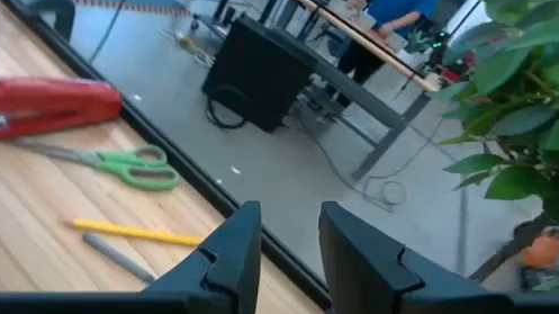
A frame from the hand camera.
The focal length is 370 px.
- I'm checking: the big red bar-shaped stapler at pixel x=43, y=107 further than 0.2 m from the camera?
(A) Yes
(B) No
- A
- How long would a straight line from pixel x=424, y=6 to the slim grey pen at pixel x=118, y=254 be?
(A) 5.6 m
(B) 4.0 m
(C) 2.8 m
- C
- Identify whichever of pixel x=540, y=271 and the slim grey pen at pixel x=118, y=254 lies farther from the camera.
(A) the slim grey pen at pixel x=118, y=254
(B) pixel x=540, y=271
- B
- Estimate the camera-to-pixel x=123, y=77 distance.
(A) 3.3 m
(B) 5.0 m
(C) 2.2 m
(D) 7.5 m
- C
